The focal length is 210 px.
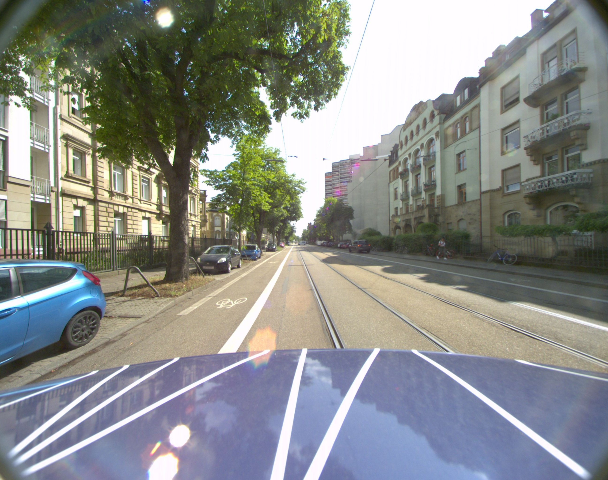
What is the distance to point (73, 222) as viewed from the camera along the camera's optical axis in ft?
45.1

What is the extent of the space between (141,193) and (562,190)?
31.8 meters

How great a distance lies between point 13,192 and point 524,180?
106ft

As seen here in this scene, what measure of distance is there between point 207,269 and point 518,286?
12.7 m

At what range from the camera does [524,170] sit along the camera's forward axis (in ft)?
54.1

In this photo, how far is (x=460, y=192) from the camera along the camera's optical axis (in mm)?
23195

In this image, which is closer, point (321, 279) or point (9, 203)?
point (321, 279)

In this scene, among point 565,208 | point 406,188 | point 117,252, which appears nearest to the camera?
point 117,252

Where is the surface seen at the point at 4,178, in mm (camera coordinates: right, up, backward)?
(-14892, 3163, -10573)

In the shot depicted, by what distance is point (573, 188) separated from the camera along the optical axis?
12.6 metres

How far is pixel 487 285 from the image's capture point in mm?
7634

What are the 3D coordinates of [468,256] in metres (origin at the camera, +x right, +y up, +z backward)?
(11.60, -1.04, -15.19)

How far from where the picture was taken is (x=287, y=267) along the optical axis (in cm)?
1404

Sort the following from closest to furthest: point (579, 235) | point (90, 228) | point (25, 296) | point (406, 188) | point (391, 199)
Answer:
point (25, 296), point (579, 235), point (90, 228), point (406, 188), point (391, 199)

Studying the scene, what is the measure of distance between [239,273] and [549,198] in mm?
21135

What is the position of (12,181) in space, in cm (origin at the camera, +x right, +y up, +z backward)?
(-1475, 305, -1076)

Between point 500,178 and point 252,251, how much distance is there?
74.1 feet

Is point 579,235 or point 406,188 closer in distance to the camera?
point 579,235

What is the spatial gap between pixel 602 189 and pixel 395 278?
14.0m

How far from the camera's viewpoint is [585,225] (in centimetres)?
912

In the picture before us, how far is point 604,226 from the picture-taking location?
28.0 feet

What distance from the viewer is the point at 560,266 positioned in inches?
379

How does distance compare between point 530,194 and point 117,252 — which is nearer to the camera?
point 117,252
